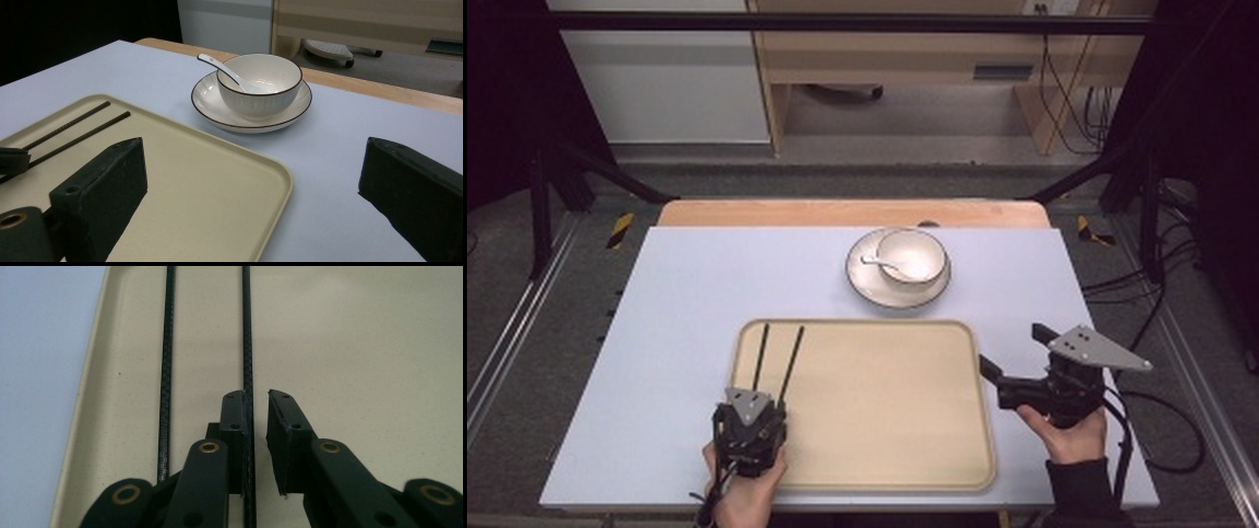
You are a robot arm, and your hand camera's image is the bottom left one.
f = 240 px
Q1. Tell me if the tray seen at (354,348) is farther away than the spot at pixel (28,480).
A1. yes

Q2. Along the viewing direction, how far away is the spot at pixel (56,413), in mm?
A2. 117 mm.

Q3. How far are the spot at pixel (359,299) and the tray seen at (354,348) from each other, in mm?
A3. The distance is about 52 mm.

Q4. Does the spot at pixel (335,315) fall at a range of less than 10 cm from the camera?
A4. no

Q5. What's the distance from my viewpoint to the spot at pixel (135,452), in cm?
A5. Approximately 9.9 cm.

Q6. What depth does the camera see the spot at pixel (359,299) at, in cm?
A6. Around 17.5 cm.

